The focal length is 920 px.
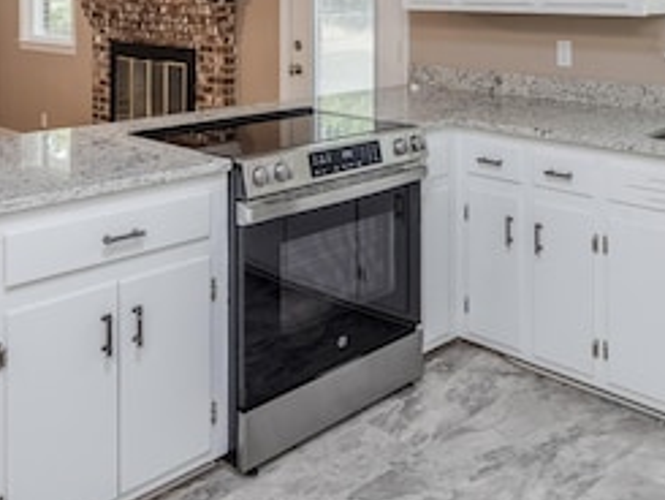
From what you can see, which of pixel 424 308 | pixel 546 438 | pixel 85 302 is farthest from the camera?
pixel 424 308

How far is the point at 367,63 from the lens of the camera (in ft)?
16.1

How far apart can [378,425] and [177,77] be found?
12.8ft

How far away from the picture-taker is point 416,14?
4.50 m

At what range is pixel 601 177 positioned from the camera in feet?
9.94

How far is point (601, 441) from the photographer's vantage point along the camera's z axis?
2.96m

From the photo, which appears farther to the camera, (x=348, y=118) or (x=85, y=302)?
(x=348, y=118)

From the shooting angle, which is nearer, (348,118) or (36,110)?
(348,118)

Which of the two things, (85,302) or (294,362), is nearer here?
(85,302)

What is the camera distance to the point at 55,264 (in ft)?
8.04

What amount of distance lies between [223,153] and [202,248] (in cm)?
31

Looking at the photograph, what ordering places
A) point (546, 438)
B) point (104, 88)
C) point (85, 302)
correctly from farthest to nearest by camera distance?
1. point (104, 88)
2. point (546, 438)
3. point (85, 302)

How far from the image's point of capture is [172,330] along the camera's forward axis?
2729mm

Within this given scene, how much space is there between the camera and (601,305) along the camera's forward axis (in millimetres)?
3127

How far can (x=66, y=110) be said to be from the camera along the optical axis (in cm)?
806

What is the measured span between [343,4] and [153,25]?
2.08m

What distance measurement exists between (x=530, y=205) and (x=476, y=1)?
105 centimetres

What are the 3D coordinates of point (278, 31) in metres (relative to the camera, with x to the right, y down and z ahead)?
(-0.31, -1.29, 5.40)

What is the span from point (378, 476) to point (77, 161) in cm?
127

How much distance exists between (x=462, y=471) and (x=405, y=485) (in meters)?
0.18

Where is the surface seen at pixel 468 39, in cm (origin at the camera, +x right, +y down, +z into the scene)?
(65, -101, 428)

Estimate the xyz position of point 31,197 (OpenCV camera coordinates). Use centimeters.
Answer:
(-71, -14, 236)

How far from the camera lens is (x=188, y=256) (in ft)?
8.95
